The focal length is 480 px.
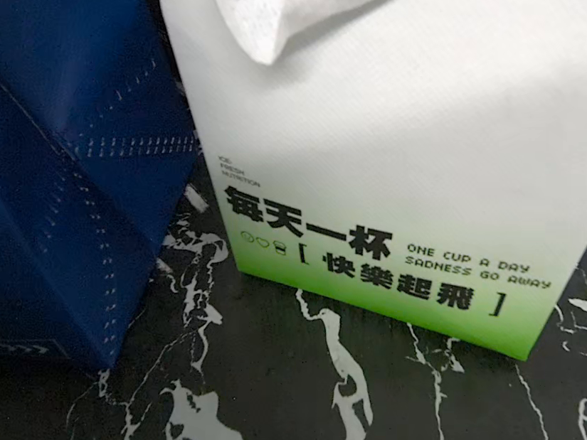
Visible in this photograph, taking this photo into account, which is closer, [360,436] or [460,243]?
[460,243]

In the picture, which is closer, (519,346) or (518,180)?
(518,180)

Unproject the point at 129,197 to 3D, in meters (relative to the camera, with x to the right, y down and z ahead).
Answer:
(-0.062, -0.009, 0.200)

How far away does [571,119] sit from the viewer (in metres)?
0.103

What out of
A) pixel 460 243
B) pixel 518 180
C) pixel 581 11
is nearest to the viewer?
pixel 581 11

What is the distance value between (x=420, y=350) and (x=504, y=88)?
107mm

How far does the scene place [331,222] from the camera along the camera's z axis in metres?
0.155

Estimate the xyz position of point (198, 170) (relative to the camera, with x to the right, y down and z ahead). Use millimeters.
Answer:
(-45, -23, 249)

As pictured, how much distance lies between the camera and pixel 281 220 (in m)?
0.165

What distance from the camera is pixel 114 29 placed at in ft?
0.578

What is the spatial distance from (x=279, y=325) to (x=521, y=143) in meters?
0.116

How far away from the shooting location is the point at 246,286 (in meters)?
0.205

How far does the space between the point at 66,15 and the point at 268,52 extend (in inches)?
3.28

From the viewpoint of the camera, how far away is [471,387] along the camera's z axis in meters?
0.170

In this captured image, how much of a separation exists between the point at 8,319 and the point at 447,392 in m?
0.146

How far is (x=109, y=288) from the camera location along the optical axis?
182 millimetres

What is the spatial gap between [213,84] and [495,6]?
0.076 m

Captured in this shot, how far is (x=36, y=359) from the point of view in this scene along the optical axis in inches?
7.36

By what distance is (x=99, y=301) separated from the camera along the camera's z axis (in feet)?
0.574

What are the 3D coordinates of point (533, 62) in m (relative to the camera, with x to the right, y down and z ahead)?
(0.054, -0.033, 0.098)

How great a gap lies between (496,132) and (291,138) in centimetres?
5.6

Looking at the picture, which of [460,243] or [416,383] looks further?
[416,383]

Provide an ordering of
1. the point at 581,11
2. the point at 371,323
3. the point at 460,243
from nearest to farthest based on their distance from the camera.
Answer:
the point at 581,11
the point at 460,243
the point at 371,323
